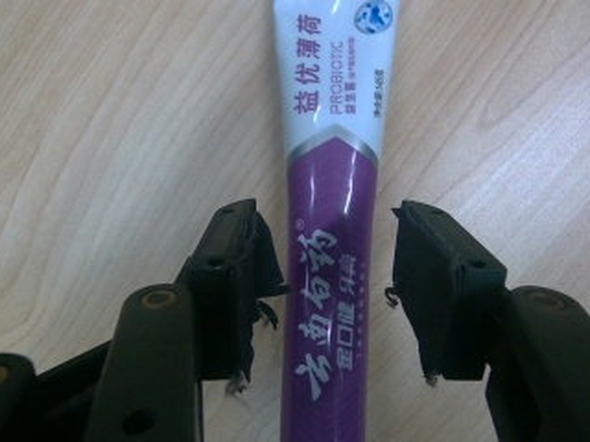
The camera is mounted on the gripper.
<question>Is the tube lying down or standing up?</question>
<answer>Lying down</answer>
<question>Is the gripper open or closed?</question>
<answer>The gripper is open.</answer>
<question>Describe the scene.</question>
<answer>A purple and pale bluish-white tube with Chinese writing rests on a light wood-grain surface. Two black gripper fingers with worn, frayed pads are on either side of it.</answer>
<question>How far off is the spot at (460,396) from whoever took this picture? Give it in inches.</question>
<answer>5.9 inches.</answer>
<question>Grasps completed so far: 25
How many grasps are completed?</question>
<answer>25 grasps are completed.</answer>
